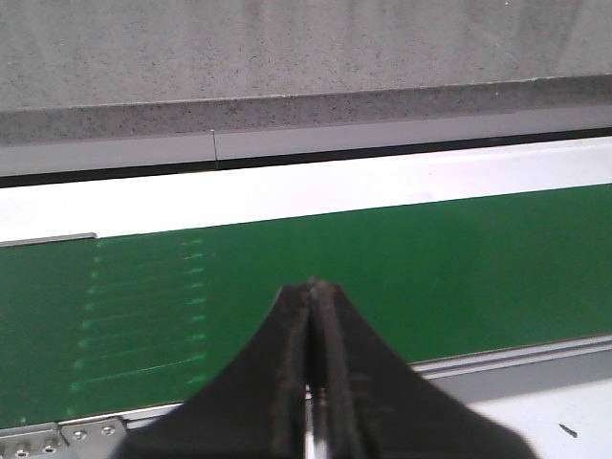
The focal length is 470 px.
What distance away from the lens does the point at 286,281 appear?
13.89 inches

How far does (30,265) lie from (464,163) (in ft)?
1.56

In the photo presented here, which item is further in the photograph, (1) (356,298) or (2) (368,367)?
(1) (356,298)

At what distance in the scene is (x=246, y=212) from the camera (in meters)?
0.51

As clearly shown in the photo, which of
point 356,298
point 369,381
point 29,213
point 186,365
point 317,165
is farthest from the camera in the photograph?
point 317,165

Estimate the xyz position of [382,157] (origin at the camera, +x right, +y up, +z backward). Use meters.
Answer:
(0.097, 0.065, -0.595)

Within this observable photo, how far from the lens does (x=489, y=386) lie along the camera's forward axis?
363 mm

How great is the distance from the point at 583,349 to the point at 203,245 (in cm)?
29.0

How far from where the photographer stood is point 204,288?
1.134 ft

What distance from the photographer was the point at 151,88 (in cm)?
50.8

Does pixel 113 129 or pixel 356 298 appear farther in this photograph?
pixel 113 129

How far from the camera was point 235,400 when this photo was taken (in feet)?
0.22

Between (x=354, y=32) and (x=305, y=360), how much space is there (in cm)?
61.7

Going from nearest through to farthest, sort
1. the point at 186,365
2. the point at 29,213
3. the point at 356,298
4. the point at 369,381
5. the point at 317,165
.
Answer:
the point at 369,381, the point at 186,365, the point at 356,298, the point at 29,213, the point at 317,165

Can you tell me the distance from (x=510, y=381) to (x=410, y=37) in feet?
1.49

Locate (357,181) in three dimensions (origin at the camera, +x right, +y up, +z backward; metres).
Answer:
(0.060, 0.032, -0.555)

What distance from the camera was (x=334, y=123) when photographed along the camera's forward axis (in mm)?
547

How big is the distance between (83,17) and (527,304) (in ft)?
2.15

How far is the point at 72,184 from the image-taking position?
534 millimetres

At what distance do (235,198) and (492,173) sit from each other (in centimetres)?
31.1

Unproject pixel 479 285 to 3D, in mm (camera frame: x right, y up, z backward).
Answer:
(130, -58, -354)

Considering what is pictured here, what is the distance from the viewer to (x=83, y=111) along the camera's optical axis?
48.0 cm
